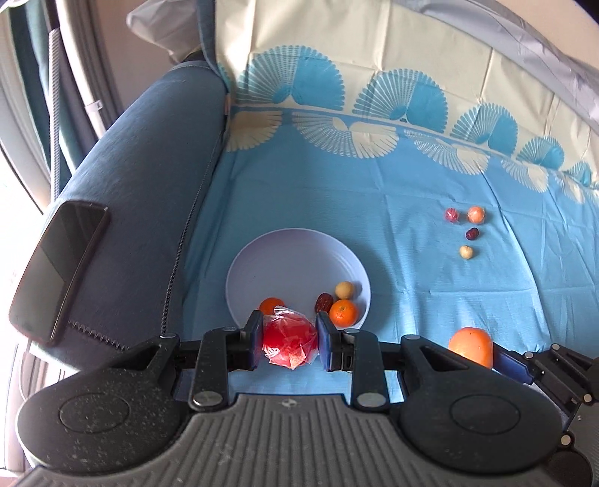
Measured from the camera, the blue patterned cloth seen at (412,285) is 41 centimetres away.
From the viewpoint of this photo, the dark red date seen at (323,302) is 37 centimetres away.
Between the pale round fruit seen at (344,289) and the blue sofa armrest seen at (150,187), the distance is 30 centimetres.
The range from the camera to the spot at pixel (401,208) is 51 centimetres.
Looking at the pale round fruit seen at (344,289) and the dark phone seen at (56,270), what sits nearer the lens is the dark phone.
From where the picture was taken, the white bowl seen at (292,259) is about 42 centimetres away.
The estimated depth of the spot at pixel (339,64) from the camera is 55 centimetres.
